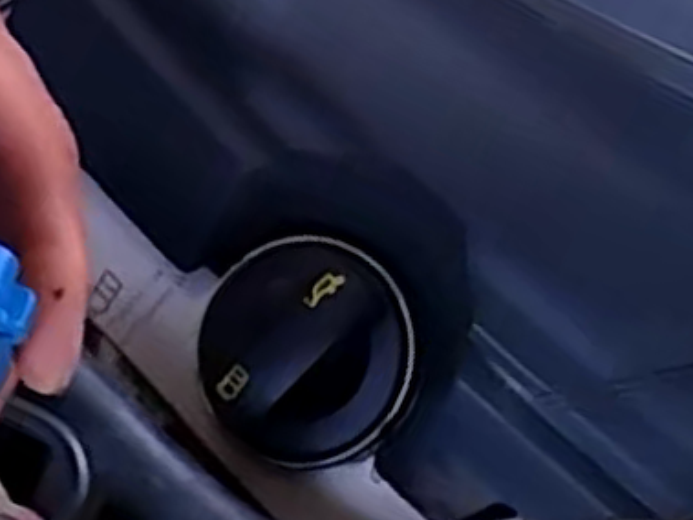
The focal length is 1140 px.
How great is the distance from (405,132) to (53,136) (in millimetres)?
157

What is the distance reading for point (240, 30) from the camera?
1.201 ft

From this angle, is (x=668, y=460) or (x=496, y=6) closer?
(x=668, y=460)

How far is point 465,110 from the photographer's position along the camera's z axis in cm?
35.3

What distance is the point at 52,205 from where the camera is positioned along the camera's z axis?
21.2cm

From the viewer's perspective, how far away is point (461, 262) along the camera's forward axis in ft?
1.116

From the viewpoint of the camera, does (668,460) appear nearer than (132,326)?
Yes

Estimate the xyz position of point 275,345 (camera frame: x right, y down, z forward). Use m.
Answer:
(-0.023, 0.027, 0.363)

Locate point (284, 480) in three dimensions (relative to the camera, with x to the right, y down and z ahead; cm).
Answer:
(-2.0, 7.0, 36.6)

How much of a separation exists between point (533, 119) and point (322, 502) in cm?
13.6

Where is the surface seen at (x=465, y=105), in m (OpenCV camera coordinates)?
(0.037, -0.048, 0.353)

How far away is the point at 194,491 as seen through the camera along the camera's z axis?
12.39 inches

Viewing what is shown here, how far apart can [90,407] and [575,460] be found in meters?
0.137

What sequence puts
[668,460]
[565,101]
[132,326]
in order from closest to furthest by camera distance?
[668,460] < [565,101] < [132,326]

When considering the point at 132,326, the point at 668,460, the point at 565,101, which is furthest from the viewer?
the point at 132,326

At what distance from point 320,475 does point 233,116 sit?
11.8 centimetres

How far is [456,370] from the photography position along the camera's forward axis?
33.3cm

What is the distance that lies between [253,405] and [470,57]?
0.425ft

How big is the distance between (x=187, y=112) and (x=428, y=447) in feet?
0.439

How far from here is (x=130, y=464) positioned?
0.318 m

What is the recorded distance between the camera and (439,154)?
34.9 cm

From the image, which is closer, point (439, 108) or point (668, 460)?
point (668, 460)

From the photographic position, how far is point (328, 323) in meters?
0.358
